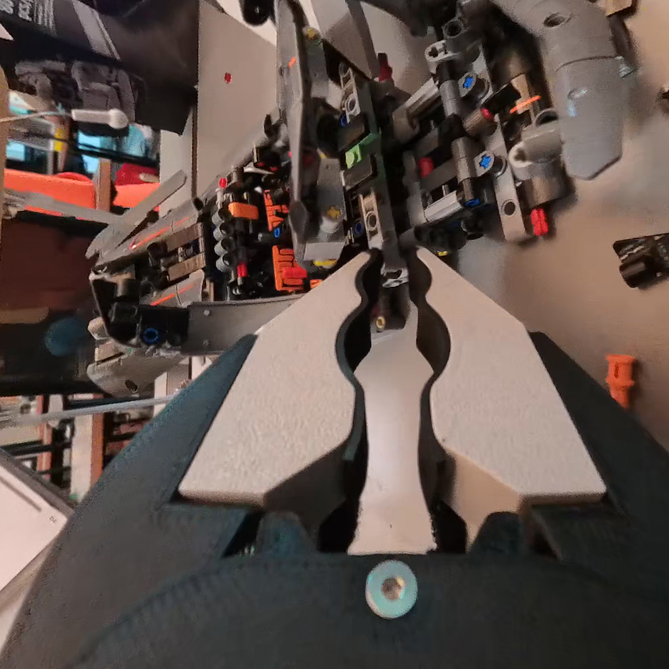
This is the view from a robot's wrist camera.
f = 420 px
Which is closer to the camera if you compare the small orange pin at pixel [621, 378] and the spot at [645, 468]?
=> spot at [645, 468]
What's the range from the camera to the spot at [530, 247], in centimetres? Number only.
=> 13.7
Along the viewing direction, how far away is the spot at [138, 96], in centimetres? Number only.
=> 46.8
Which is the closer of the two, the spot at [399, 271] or the spot at [240, 424]?
=> spot at [240, 424]
Is the spot at [330, 334] more distant from the camera than 12 cm?
=> No
I want to know how far the spot at [616, 7] is from the camera. Answer in centimetres. Number only.
=> 10.7
